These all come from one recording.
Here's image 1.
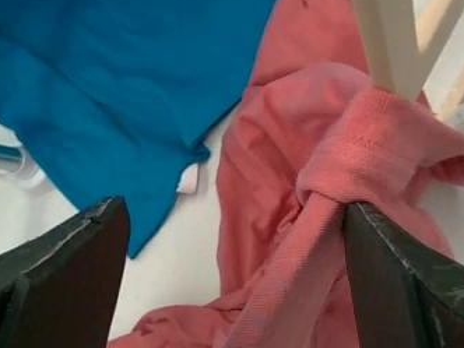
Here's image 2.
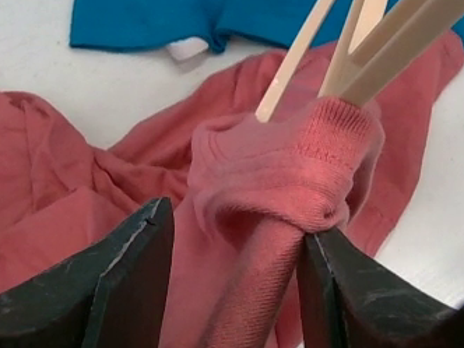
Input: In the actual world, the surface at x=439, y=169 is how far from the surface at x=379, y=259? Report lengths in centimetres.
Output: about 9.6 centimetres
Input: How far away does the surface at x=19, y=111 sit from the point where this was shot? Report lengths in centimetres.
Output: about 43.2 centimetres
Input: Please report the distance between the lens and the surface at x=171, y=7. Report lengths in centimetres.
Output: about 45.6 centimetres
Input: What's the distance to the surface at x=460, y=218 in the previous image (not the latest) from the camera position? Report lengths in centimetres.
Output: about 43.9 centimetres
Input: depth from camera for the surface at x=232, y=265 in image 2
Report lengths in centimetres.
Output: about 13.3 centimetres
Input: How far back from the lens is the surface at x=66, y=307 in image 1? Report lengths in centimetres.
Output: about 11.0 centimetres
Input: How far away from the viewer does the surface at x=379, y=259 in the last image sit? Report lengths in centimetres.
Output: about 44.3 centimetres
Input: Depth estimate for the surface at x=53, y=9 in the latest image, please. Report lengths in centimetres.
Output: about 47.5 centimetres
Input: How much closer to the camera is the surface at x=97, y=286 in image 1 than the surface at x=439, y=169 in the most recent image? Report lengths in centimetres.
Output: 33.5 centimetres
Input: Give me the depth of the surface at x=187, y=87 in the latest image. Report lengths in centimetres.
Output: about 46.7 centimetres
